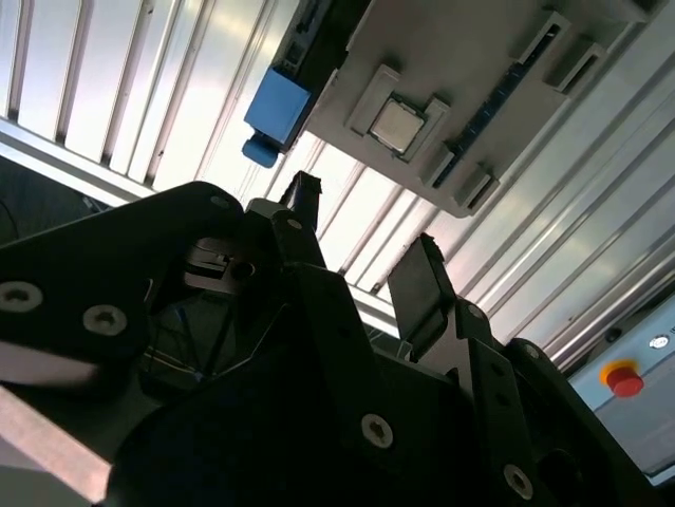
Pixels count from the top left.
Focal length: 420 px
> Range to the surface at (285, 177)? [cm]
37.1
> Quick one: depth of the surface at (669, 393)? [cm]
44.1
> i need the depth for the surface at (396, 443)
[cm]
6.7
